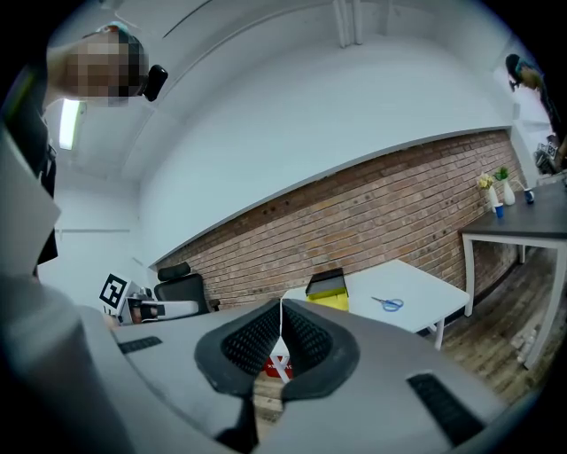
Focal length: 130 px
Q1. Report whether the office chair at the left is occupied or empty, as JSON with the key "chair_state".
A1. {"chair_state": "empty"}

Q2. Compare pixel (399, 238) with pixel (221, 182): which one is closer to the camera?
A2. Pixel (399, 238).

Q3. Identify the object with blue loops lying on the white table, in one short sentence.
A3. It is a pair of scissors with blue handles.

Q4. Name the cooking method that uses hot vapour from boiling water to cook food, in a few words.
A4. Steaming

Q5. How far is the box at pixel (325, 286) from me, looking through this camera? I need it in mm.
A5. 636 millimeters.

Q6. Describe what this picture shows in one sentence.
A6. A fisheye view past a dark gripper shows a room with a brick-and-white wall, white-legged tables, an office chair and a couple of people at the edges.

Q7. What is the direct line distance between the box at pixel (325, 286) and pixel (173, 145)? I need it in mm.
A7. 2273 millimeters.

